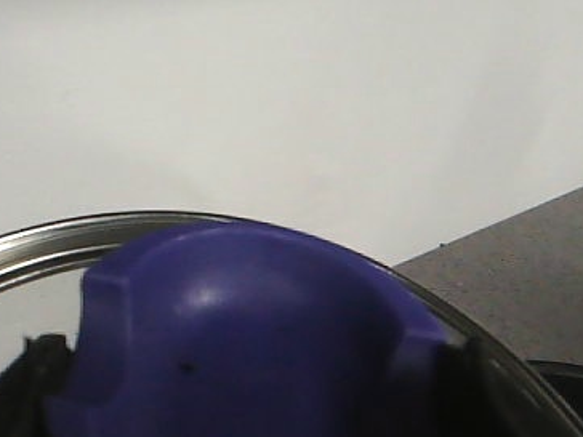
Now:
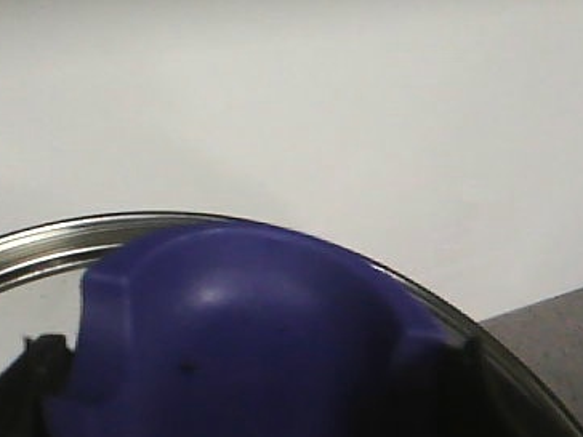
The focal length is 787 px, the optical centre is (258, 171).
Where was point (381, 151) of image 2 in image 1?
[230, 126]
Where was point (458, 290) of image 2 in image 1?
hidden
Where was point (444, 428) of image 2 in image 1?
on the gripper
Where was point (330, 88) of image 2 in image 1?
[173, 65]
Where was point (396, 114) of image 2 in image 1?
[242, 89]
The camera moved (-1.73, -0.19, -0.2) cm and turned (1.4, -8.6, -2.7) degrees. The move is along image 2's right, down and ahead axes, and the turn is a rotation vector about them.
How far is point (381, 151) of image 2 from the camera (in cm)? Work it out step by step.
In image 1: (230, 126)
Lens distortion: small
With the camera's turn undone = (230, 126) rotated by (-1.4, 8.6, 2.7) degrees = (350, 147)
Shift in x = 350 − 381 = -31 px
Pixels from centre = 350 − 258 = 92 px
Depth = (focal length × move right − pixels from centre × move ahead) / shift = (787 × (-1.73) − 92 × (-0.2)) / (-31) = (-1361.51 − (-18.4)) / (-31) = -1343.11 / (-31) = 43.3 cm
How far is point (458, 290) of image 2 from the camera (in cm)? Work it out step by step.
In image 1: hidden, so can't triangulate
Depth ≈ 51.3 cm
